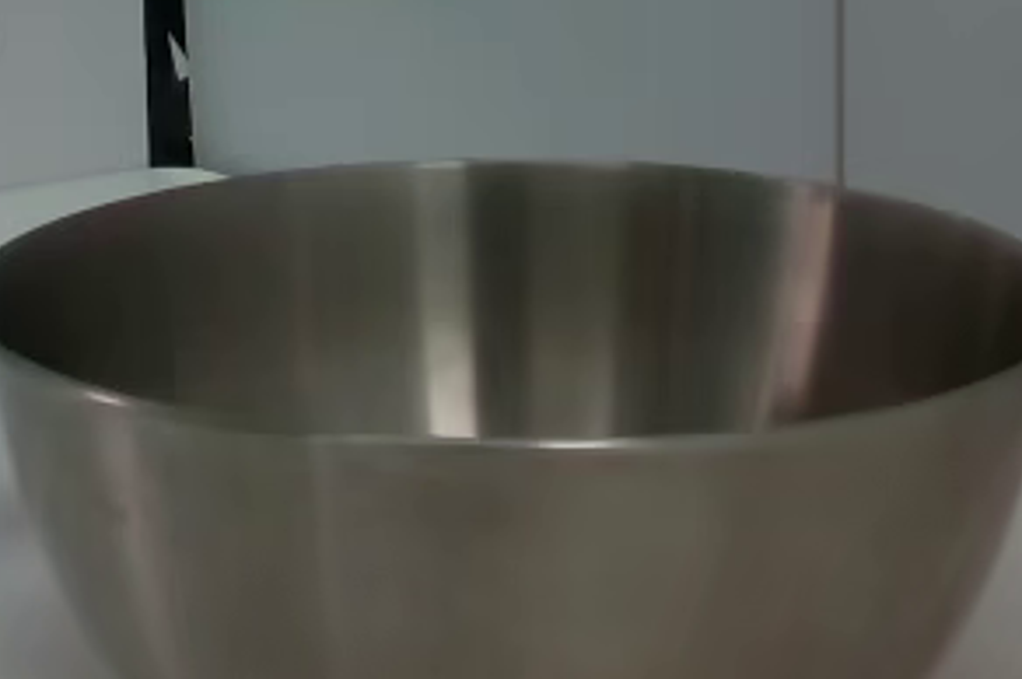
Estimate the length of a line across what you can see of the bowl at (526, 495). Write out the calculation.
Actual span ≈ 18.3 cm
Opposite edges: (26, 497), (1016, 497)
Span in the image = 1016 - 26 = 990 px
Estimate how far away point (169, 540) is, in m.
0.379
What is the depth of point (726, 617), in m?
0.358
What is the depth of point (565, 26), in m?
0.761
